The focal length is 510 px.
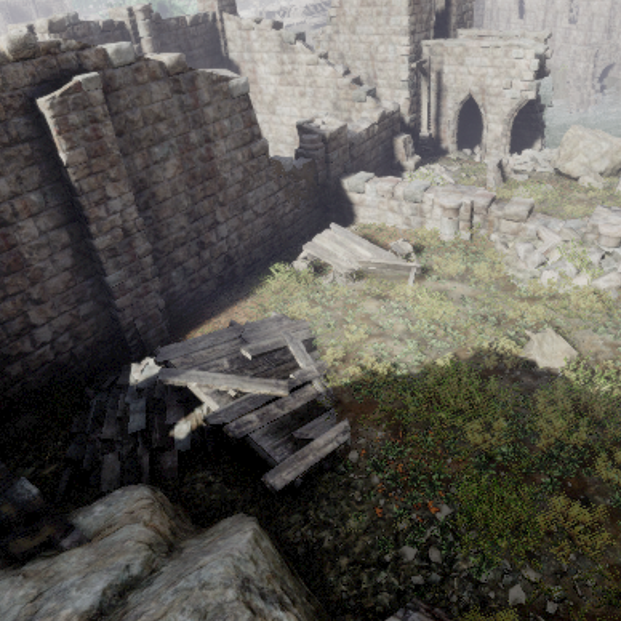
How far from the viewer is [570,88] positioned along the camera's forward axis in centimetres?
4568

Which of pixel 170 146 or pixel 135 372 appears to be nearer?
pixel 135 372

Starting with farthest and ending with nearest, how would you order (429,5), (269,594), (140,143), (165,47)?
(429,5) > (165,47) > (140,143) > (269,594)

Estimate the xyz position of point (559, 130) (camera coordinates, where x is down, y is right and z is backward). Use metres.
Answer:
(-13.94, 19.23, -38.16)

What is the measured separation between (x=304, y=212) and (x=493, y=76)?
39.5 feet

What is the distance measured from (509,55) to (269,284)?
1576cm

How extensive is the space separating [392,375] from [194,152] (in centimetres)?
785

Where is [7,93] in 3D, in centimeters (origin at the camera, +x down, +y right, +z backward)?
(-414, -575, -967)

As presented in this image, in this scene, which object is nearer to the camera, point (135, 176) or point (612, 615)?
point (612, 615)

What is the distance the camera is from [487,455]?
9.17 metres

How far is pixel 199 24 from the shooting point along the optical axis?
2338 centimetres

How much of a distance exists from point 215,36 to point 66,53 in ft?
53.0

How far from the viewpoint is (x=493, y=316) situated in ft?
41.3

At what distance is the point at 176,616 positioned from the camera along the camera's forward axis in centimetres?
578

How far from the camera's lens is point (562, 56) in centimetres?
4973

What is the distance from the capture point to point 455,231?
645 inches

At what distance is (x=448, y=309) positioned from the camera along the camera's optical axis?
12.9 m

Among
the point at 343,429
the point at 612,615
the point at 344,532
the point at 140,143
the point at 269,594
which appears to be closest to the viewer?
the point at 269,594

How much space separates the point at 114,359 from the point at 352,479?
24.3ft

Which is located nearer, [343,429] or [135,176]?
[343,429]

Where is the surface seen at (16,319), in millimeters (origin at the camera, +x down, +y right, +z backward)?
(154, -6257, -11166)

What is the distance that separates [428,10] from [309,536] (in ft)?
80.7

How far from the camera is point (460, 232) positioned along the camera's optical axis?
53.8 feet
